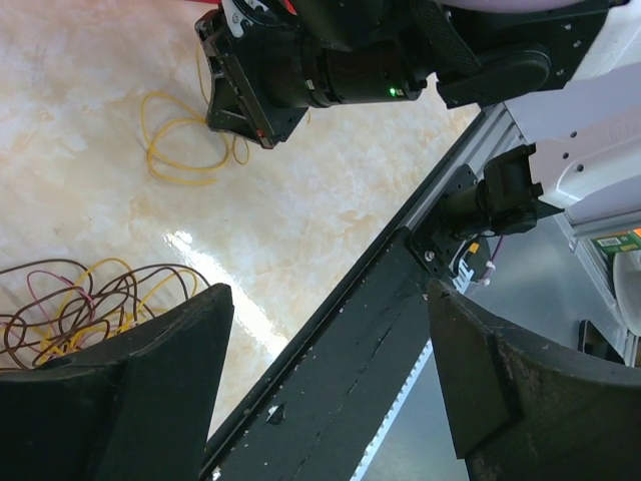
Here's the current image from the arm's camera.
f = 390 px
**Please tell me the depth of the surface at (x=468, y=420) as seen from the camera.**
About 10.3 centimetres from the camera.

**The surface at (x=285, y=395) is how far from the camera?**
It's about 35.6 centimetres away.

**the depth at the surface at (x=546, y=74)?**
The surface at (x=546, y=74) sits about 20.1 centimetres away.

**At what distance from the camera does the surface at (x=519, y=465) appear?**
The surface at (x=519, y=465) sits about 7.7 centimetres away.

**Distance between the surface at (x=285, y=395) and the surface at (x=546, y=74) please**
I'd say 31.4 centimetres.

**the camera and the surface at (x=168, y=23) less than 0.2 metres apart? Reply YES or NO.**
NO

